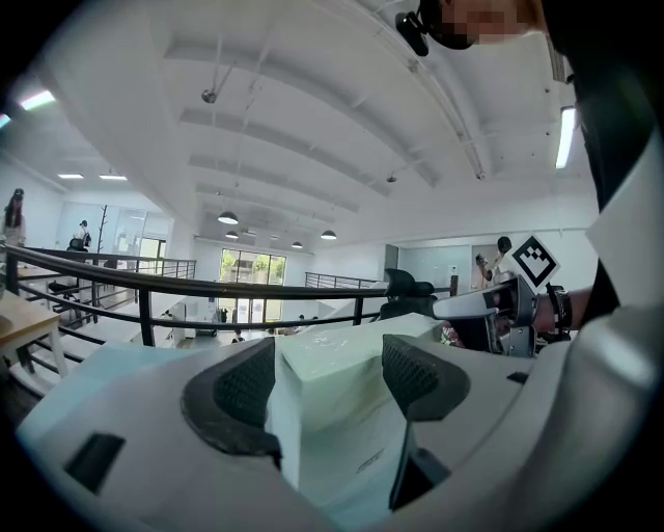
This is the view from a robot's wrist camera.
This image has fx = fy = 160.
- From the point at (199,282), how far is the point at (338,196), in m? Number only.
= 5.28
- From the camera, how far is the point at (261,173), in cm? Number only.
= 399
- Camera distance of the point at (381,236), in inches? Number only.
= 195
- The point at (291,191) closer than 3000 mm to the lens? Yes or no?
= No.
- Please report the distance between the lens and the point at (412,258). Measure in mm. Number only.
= 5663
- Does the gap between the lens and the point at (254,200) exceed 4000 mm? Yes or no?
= Yes.
